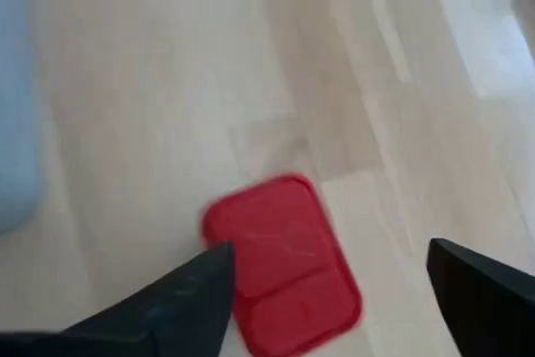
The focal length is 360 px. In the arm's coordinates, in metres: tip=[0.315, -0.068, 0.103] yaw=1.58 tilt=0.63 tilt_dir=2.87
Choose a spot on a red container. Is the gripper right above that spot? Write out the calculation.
Red container: pixel (296, 295)
Spot straight below the gripper: (310, 266)
Error right in the image ≈ -0.005 m
Error up in the image ≈ -0.011 m
Image right, in the arm's axes = (cos(yaw), sin(yaw)) = (cos(1.58), sin(1.58)) = (-0.009, 1.000)
Image up, in the arm's axes = (-sin(yaw), cos(yaw)) = (-1.000, -0.009)
Move = error right × image right + error up × image up = -0.005 × (-0.009, 1.000) + (-0.011) × (-1.000, -0.009) = (0.011, -0.005) m
Goal = tip + move = (0.315, -0.068) + (0.011, -0.005) = (0.326, -0.073) m
Distance to move = √(0.011² + (-0.005)²) = 0.012 m
Lined up (within 0.02 m)? 0.012 < 0.02, so yes
